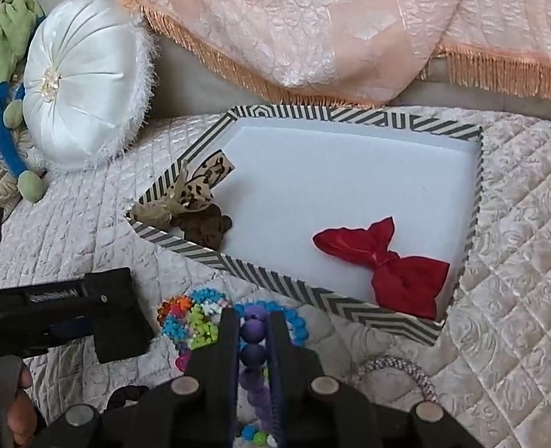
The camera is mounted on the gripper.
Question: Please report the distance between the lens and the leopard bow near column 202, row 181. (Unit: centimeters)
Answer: About 29.0 cm.

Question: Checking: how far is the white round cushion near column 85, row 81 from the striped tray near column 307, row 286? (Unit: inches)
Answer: The distance is about 20.0 in.

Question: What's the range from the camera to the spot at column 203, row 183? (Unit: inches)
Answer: The depth is 11.4 in.

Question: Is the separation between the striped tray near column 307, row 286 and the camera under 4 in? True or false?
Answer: false

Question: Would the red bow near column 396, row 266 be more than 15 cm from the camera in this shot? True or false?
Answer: true

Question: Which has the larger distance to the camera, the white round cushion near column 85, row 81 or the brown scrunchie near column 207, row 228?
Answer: The white round cushion is deeper.

